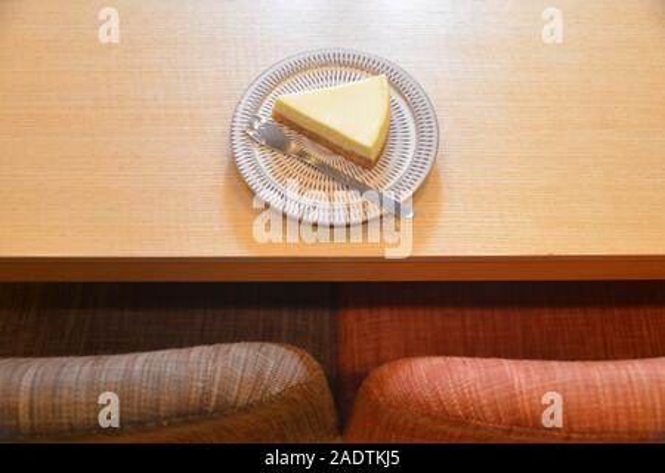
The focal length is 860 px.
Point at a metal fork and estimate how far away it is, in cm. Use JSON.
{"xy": [311, 158], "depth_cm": 73.2}
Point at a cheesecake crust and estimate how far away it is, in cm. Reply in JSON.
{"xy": [328, 144], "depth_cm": 73.1}
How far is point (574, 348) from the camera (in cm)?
85.2
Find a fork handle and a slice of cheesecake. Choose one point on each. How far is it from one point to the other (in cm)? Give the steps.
Fork handle: pixel (355, 184), depth: about 72.5 cm
Slice of cheesecake: pixel (342, 117), depth: about 71.8 cm
Difference across the image: about 5.6 cm
Depth difference = 72.5 - 71.8 = 0.7 cm
Straight-line distance = sqrt(difference across the image^2 + depth difference^2) = sqrt(5.6^2 + 0.7^2) = 5.6 cm
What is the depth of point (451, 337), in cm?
85.4
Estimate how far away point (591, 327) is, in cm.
85.9
